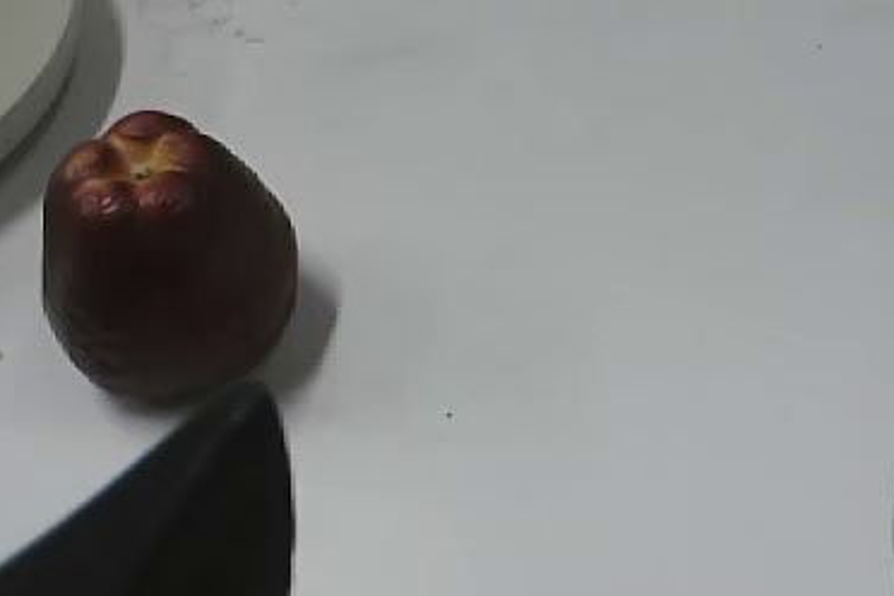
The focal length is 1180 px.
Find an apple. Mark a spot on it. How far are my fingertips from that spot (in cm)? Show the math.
Where the fingertips would meet: at (604, 472), depth: about 12.1 cm
Apple: at (167, 263), depth: about 31.8 cm
Forward = object depth - fingertip depth = 31.8 - 12.1 = 19.7 cm
Right of the fingertips: about -11.9 cm
Down from the fingertips: about -1.5 cm
Distance = sqrt(forward^2 + right^2 + down^2) = sqrt(19.7^2 + (-11.9)^2 + (-1.5)^2) = 23.1 cm
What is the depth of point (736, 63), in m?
0.440
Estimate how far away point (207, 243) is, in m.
0.322
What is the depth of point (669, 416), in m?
0.350
